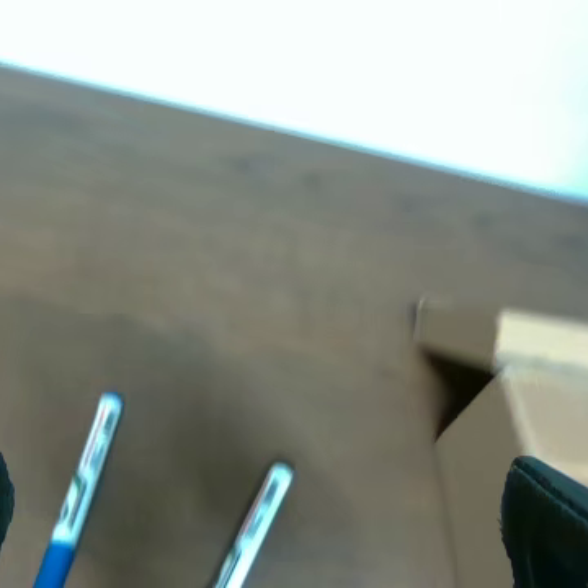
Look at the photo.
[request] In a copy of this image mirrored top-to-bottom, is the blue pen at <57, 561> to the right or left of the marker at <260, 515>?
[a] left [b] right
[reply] [a]
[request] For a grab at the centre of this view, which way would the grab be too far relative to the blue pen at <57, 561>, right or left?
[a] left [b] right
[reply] [b]
